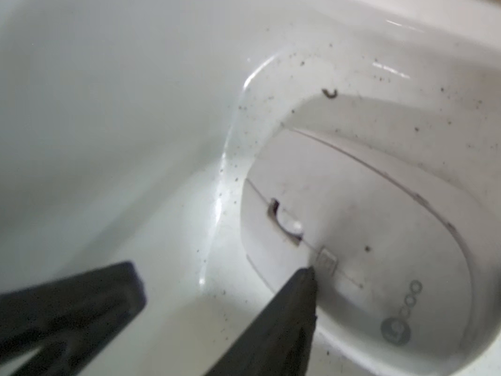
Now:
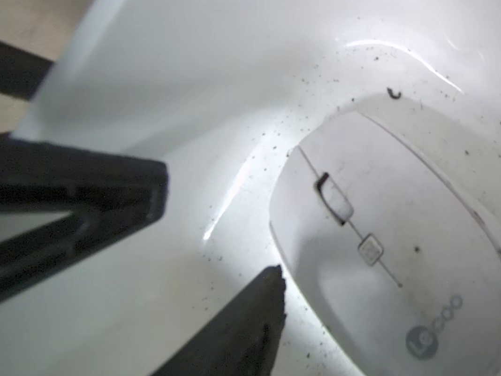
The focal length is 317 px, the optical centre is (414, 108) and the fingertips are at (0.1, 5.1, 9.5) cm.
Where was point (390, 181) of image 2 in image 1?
[329, 191]
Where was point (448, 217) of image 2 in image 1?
[390, 209]
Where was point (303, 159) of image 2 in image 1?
[253, 191]
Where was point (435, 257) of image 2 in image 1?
[385, 251]
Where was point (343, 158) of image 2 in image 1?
[284, 181]
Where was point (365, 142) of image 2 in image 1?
[299, 159]
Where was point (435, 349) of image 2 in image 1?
[409, 334]
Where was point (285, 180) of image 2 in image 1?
[244, 214]
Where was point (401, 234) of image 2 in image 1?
[350, 239]
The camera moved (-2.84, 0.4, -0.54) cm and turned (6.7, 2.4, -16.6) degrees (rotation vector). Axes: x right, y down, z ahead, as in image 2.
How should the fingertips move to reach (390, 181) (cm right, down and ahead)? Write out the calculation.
In image 1: (329, 191)
Lens distortion: small
Corrected for the turn = (329, 191) rotated by (-6.7, -2.4, 16.6) degrees = (285, 201)
Disparity in x = 285 - 390 = -105 px
Pixels from centre = 285 - 414 = -129 px
Depth = (focal length * move right - pixels from centre * move ahead) / disparity = (317 * (-2.84) - (-129) * (-0.54)) / (-105) = (-900.28 - 69.66) / (-105) = -969.94 / (-105) = 9.2 cm
Right of the camera = (x - centre x) * depth / focal length = (390 - 414) * 9.2 / 317 = -0.7 cm
Down from the camera = (y - centre y) * depth / focal length = (181 - 108) * 9.2 / 317 = 2.1 cm
Offset = (right, down, depth) - fingertips = (-0.7, 2.1, 9.2) - (0.1, 5.1, 9.5) = (-0.8, -3.0, -0.3) cm
Between the fingers? no
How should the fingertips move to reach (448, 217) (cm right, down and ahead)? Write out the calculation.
In image 1: (390, 209)
Lens distortion: small
Corrected for the turn = (390, 209) rotated by (-6.7, -2.4, 16.6) degrees = (341, 238)
Disparity in x = 341 - 448 = -107 px
Pixels from centre = 341 - 414 = -73 px
Depth = (focal length * move right - pixels from centre * move ahead) / disparity = (317 * (-2.84) - (-73) * (-0.54)) / (-107) = (-900.28 - 39.42) / (-107) = -939.7 / (-107) = 8.8 cm
Right of the camera ≈ 0.9 cm
Down from the camera ≈ 2.8 cm
Offset = (right, down, depth) - fingertips = (0.9, 2.8, 8.8) - (0.1, 5.1, 9.5) = (0.8, -2.3, -0.7) cm
Between the fingers? no
